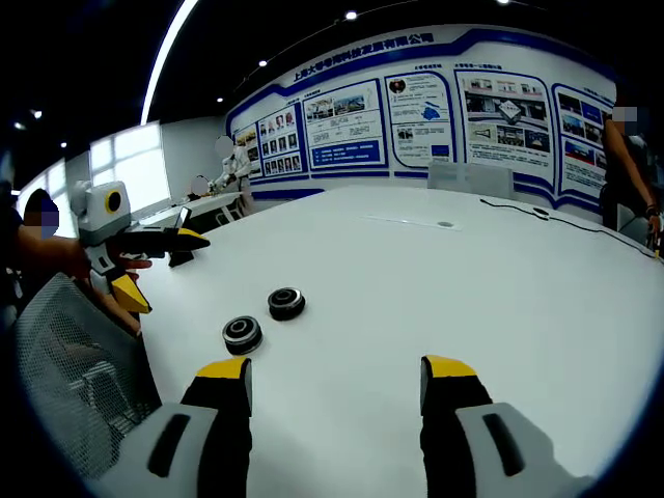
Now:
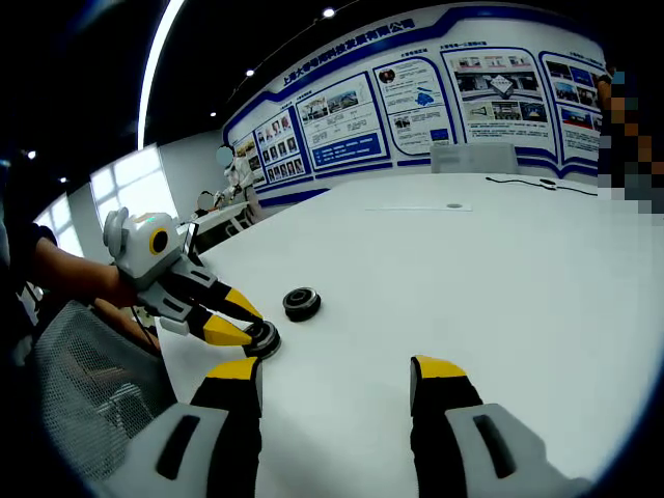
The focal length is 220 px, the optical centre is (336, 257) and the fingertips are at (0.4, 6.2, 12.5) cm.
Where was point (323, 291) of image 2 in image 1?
[308, 292]
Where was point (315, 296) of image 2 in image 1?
[300, 297]
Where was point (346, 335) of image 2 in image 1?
[327, 338]
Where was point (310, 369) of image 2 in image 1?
[292, 369]
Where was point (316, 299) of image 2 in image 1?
[301, 300]
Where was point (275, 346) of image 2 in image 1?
[257, 342]
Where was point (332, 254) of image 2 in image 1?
[320, 257]
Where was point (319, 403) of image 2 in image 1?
[299, 402]
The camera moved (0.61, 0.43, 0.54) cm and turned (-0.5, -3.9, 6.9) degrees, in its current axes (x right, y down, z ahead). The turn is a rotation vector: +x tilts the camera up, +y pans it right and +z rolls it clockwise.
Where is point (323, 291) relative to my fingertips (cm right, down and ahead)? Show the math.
In image 1: (308, 292)
Lens distortion: small
Corrected for the turn = (308, 292) rotated by (0.5, 3.9, -6.9) degrees = (327, 292)
Parallax in x = 327 − 323 = 4 px, too small to triangulate
Depth by eye ≈ 28.6 cm
Right of the camera = (x − centre x) × depth ÷ focal length = (323 − 336) × 28.6 ÷ 220 = -1.7 cm
Down from the camera = (y − centre y) × depth ÷ focal length = (291 − 257) × 28.6 ÷ 220 = 4.4 cm
From the fingertips = (right, down, depth) − fingertips = (-1.7, 4.4, 28.6) − (0.4, 6.2, 12.5) = (-2.1, -1.8, 16.1) cm
If I closed now, would that point be between the fingertips? no
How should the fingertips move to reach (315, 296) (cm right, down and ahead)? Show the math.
In image 1: (300, 297)
Lens distortion: small
Corrected for the turn = (300, 297) rotated by (0.5, 3.9, -6.9) degrees = (320, 298)
Parallax in x = 320 − 315 = 5 px, too small to triangulate
Depth by eye ≈ 24.6 cm
Right of the camera = (x − centre x) × depth ÷ focal length = (315 − 336) × 24.6 ÷ 220 = -2.3 cm
Down from the camera = (y − centre y) × depth ÷ focal length = (296 − 257) × 24.6 ÷ 220 = 4.4 cm
From the fingertips = (right, down, depth) − fingertips = (-2.3, 4.4, 24.6) − (0.4, 6.2, 12.5) = (-2.7, -1.8, 12.1) cm
If I closed now, would that point be between the fingertips? no
